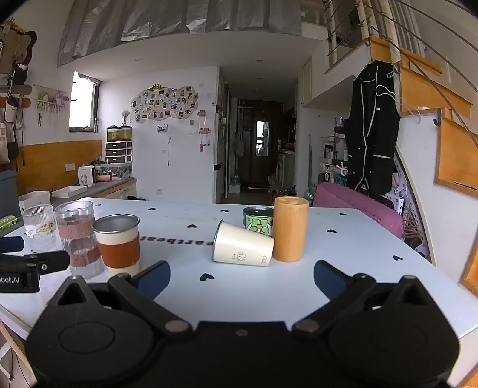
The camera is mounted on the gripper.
The bamboo cup near <291, 210> has a depth from the camera of 0.400 m.
Side to side, the width of the bamboo cup near <291, 210> is about 0.065 m.
A grasp on the cream steel cup near <236, 245> requires a jaw opening of about 0.064 m.
Physically, the bamboo cup near <291, 210> is about 0.128 m in length.
Taking its longest dimension, the cream steel cup near <236, 245> measures about 0.103 m.
The camera sees the cream steel cup near <236, 245> at a depth of 0.379 m.
